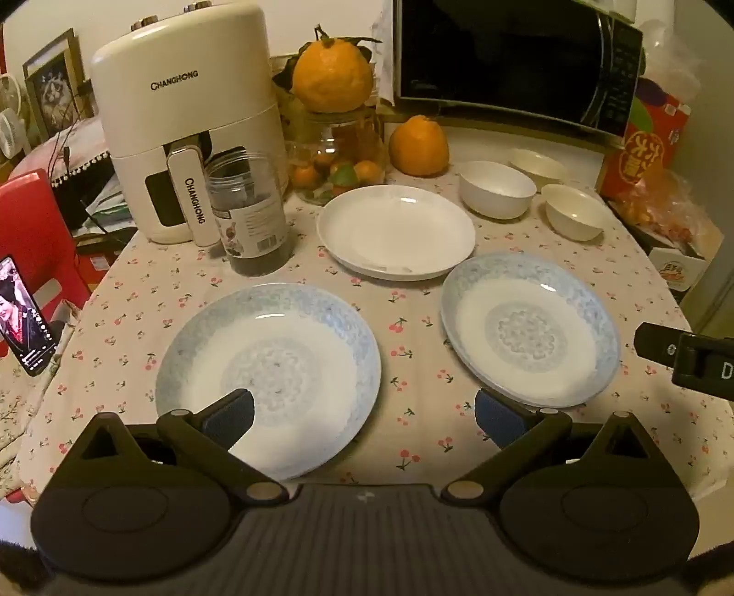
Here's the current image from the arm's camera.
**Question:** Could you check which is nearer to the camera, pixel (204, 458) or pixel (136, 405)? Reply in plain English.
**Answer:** pixel (204, 458)

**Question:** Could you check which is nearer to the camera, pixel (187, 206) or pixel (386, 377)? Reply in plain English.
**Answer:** pixel (386, 377)

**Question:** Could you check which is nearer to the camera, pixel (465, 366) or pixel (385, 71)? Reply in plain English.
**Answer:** pixel (465, 366)

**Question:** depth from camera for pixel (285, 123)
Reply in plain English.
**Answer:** Estimated at 470 millimeters.

